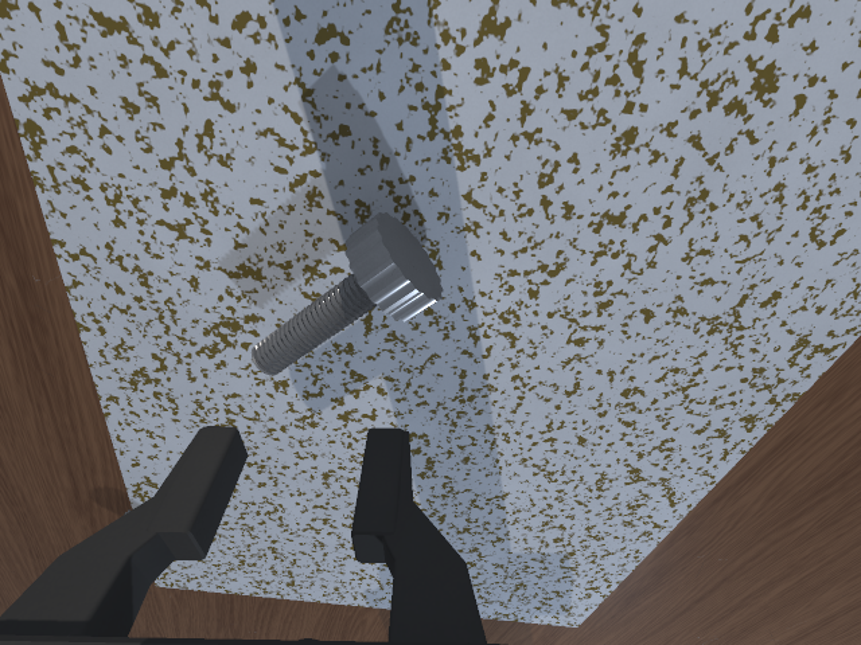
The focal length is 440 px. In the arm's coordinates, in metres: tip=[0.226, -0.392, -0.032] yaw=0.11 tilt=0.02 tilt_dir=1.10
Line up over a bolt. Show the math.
Bolt: pixel (378, 272)
Where the gripper would land: (343, 316)
Error right in the image: about 0.016 m
Error up in the image: about 0.026 m
Image right, in the arm's axes = (cos(yaw), sin(yaw)) = (cos(0.11), sin(0.11)) = (0.994, 0.110)
Image up, in the arm's axes = (-sin(yaw), cos(yaw)) = (-0.110, 0.994)
Move = error right * image right + error up * image up = 0.016 * (0.994, 0.110) + 0.026 * (-0.110, 0.994) = (0.013, 0.028) m
Goal = tip + move = (0.226, -0.392) + (0.013, 0.028) = (0.239, -0.364) m
Distance to move = sqrt(0.013^2 + 0.028^2) = 0.031 m
Lined up before the move (within 0.02 m)? 0.031 >= 0.02, so no
